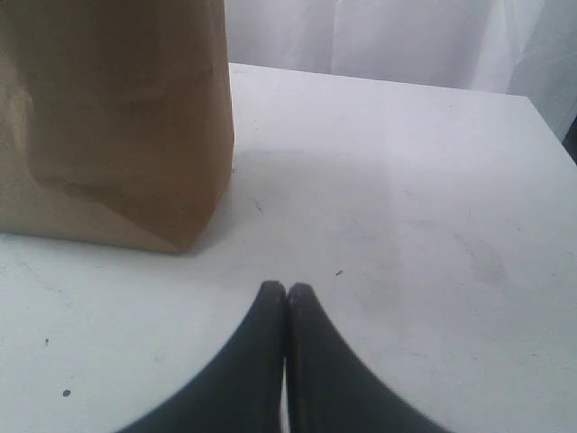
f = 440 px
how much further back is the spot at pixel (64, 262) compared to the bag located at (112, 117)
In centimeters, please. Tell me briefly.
Close to 7.1 centimeters.
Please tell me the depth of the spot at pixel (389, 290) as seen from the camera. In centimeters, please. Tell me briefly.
34.3 centimeters.
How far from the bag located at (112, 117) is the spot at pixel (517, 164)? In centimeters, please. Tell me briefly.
Roughly 43.7 centimeters.
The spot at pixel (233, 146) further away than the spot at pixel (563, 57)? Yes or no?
no
